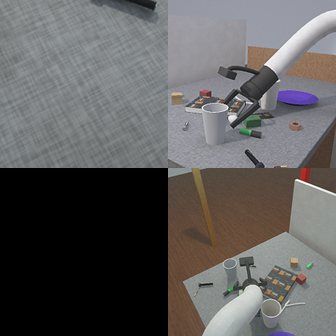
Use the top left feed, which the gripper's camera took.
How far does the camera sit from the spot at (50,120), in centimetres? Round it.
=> 16 cm from the camera.
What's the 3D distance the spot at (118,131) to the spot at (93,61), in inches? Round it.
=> Estimated: 2 in.
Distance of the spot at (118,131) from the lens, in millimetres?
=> 157 mm.
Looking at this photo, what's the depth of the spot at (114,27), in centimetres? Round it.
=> About 18 cm.
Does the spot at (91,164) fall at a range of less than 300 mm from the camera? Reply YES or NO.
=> YES
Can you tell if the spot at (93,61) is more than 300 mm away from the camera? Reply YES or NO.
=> NO
